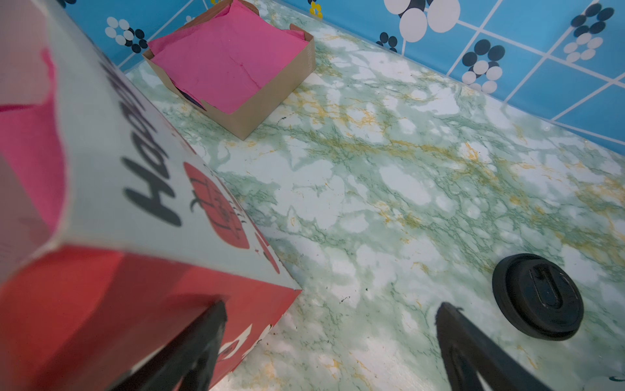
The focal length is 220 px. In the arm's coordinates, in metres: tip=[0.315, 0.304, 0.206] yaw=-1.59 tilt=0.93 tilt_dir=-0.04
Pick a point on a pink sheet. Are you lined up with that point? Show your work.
Pink sheet: at (220, 61)
Where the gripper would land if lowered straight down: (324, 309)
Offset right in the image ≈ -0.182 m
Offset up in the image ≈ 0.363 m
Image right, in the arm's axes = (cos(yaw), sin(yaw)) = (cos(-1.59), sin(-1.59)) = (-0.019, -1.000)
Image up, in the arm's axes = (-sin(yaw), cos(yaw)) = (1.000, -0.019)
Move = offset right × image right + offset up × image up = -0.182 × (-0.019, -1.000) + 0.363 × (1.000, -0.019) = (0.366, 0.175) m
New position = tip + move = (0.315, 0.304) + (0.366, 0.175) = (0.681, 0.479) m
Length of the move = √(0.366² + 0.175²) = 0.406 m
Lined up (within 0.02 m)? 0.406 ≥ 0.02, so no
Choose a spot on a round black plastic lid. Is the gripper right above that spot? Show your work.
Round black plastic lid: at (534, 291)
Where the gripper would land if lowered straight down: (324, 309)
Offset right in the image ≈ 0.241 m
Offset up in the image ≈ 0.015 m
Image right, in the arm's axes = (cos(yaw), sin(yaw)) = (cos(-1.59), sin(-1.59)) = (-0.019, -1.000)
Image up, in the arm's axes = (-sin(yaw), cos(yaw)) = (1.000, -0.019)
Move = offset right × image right + offset up × image up = 0.241 × (-0.019, -1.000) + 0.015 × (1.000, -0.019) = (0.010, -0.241) m
New position = tip + move = (0.315, 0.304) + (0.010, -0.241) = (0.325, 0.063) m
Length of the move = √(0.010² + (-0.241)²) = 0.241 m
Lined up (within 0.02 m)? 0.241 ≥ 0.02, so no
